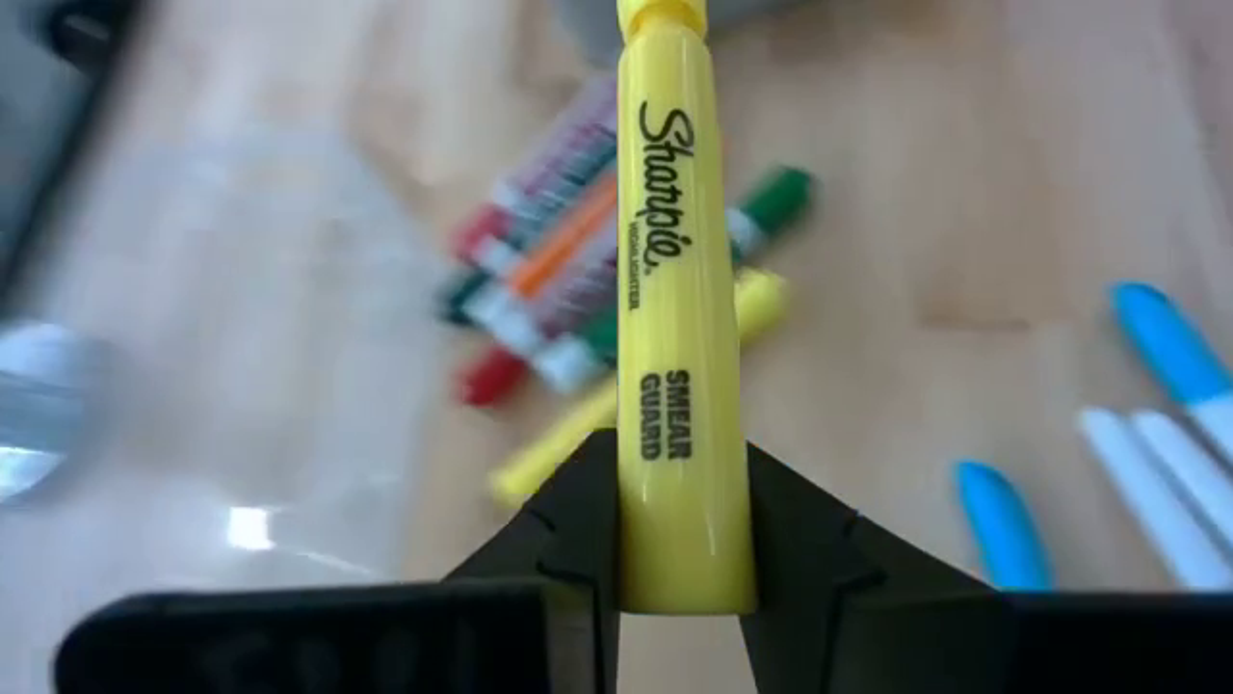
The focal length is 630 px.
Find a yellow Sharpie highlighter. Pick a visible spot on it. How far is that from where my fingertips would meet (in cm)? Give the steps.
Where the fingertips would meet: pixel (680, 462), depth ≈ 11.0 cm
Yellow Sharpie highlighter: pixel (686, 536), depth ≈ 7.7 cm
Ahead = object depth - fingertip depth = 7.7 - 11.0 = -3.3 cm
Right of the fingertips ≈ -0.2 cm
Down from the fingertips ≈ 0.4 cm
Total distance = √(ahead² + right² + down²) = √((-3.3)² + (-0.2)² + 0.4²) = 3.3 cm
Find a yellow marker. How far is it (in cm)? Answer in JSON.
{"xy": [515, 480], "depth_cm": 21.8}
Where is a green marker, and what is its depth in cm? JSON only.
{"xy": [571, 363], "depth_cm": 22.8}
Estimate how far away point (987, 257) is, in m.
0.208
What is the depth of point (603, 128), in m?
0.261
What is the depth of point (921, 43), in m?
0.244
